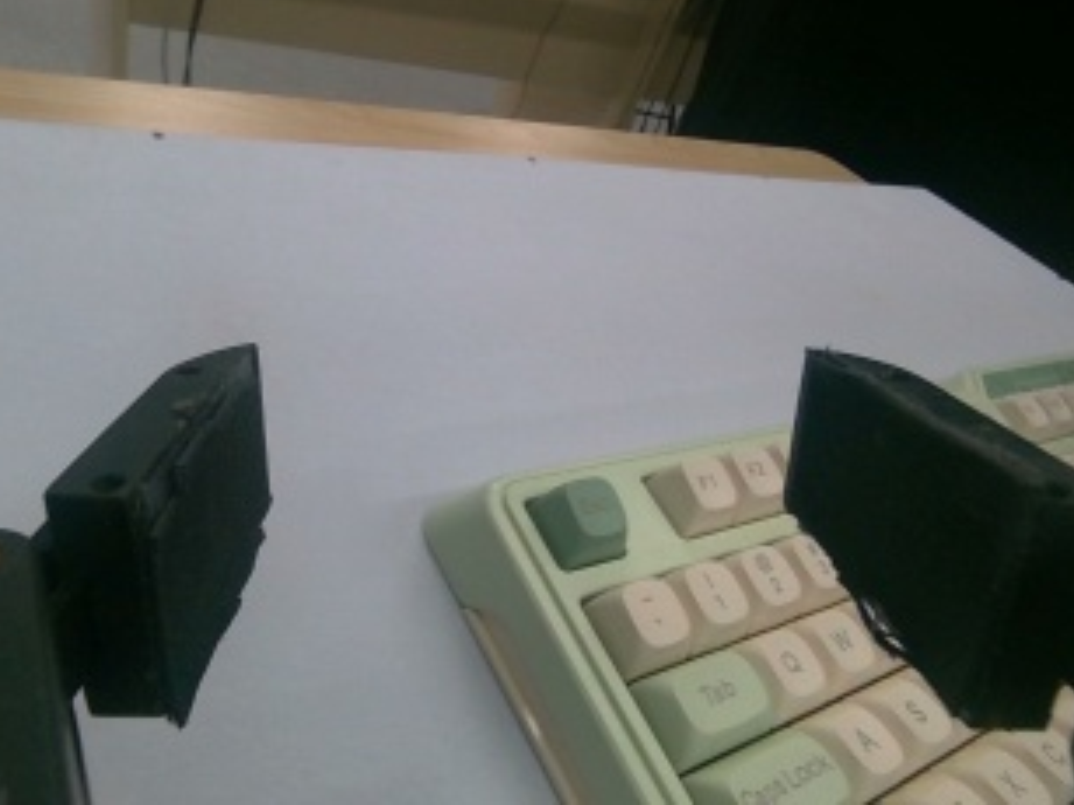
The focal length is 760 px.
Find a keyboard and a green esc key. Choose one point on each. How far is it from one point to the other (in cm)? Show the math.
Keyboard: at (704, 687), depth: about 15.1 cm
Green esc key: at (578, 512), depth: about 17.0 cm
Difference in the image plane: about 3.9 cm
Depth difference = 17.0 - 15.1 = 1.9 cm
Straight-line distance = sqrt(difference in the image plane^2 + depth difference^2) = sqrt(3.9^2 + 1.9^2) = 4.3 cm
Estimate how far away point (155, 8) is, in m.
1.389
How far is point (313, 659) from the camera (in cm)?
16.7
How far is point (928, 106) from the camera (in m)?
1.113
